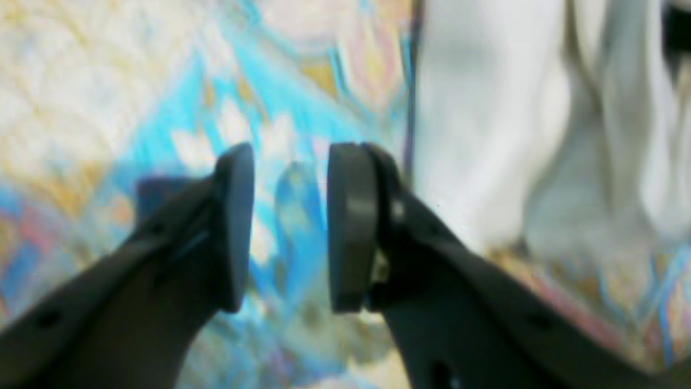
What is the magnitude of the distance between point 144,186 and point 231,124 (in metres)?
0.040

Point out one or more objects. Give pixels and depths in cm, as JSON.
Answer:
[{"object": "T-shirt", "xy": [487, 72], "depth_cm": 19.1}]

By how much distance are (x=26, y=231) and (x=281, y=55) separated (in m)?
0.115

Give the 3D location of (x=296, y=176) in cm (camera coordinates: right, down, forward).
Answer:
(-2.1, -0.8, 16.4)

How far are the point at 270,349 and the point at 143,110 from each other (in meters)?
0.109

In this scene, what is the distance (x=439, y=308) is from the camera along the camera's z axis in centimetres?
7.8

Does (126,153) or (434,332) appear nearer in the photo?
(434,332)

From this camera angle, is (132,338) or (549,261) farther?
(549,261)

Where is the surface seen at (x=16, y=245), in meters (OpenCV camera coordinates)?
(-0.117, 0.018, 0.129)

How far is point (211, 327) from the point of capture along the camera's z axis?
0.516 feet

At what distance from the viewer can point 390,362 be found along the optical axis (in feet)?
0.620

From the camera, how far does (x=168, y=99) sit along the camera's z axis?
5.62 inches

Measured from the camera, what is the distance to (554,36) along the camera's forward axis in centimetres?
20.1

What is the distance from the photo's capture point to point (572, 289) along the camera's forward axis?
0.223m

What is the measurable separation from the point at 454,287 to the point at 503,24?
16.0 cm

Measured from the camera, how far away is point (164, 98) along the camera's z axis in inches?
5.59

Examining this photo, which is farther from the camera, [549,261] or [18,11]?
[549,261]

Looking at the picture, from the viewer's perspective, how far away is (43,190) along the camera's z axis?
5.14 inches
